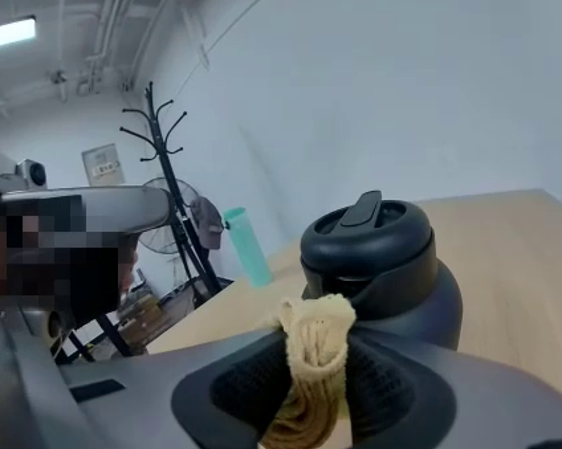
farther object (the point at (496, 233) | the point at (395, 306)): The point at (496, 233)
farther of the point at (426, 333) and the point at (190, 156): The point at (190, 156)
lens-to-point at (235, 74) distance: 125.9 cm
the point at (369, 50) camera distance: 69.2 cm
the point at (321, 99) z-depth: 94.5 cm
